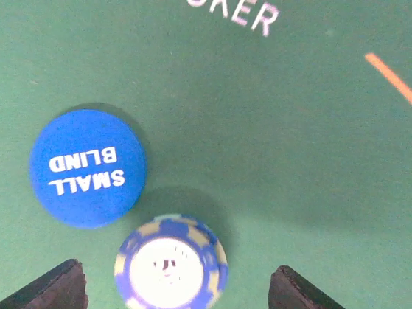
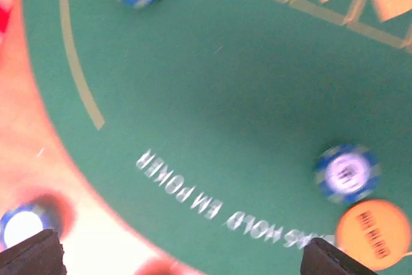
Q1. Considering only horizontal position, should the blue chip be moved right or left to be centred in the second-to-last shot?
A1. right

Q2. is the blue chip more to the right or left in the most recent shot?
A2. right

